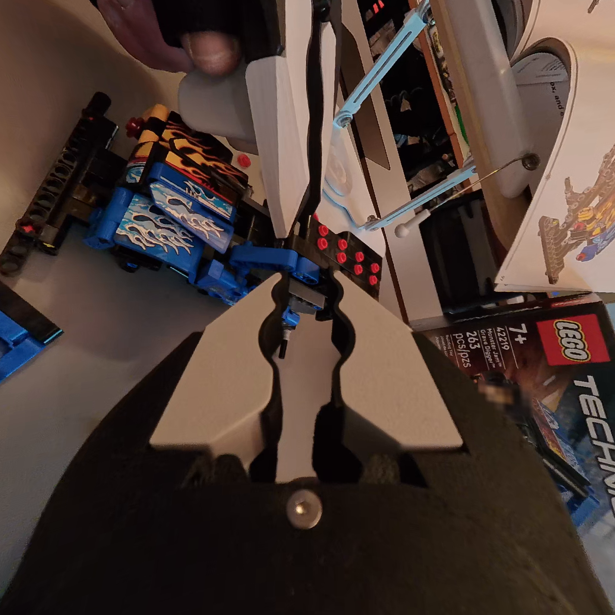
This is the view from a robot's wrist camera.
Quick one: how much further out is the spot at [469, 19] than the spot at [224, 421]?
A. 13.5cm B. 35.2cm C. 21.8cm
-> A. 13.5cm
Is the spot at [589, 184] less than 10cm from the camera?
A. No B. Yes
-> A. No
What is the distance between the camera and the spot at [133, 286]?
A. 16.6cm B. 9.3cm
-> A. 16.6cm
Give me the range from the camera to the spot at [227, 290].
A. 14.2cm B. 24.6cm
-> A. 14.2cm
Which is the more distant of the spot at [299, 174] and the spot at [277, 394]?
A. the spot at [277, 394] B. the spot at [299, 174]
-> B. the spot at [299, 174]
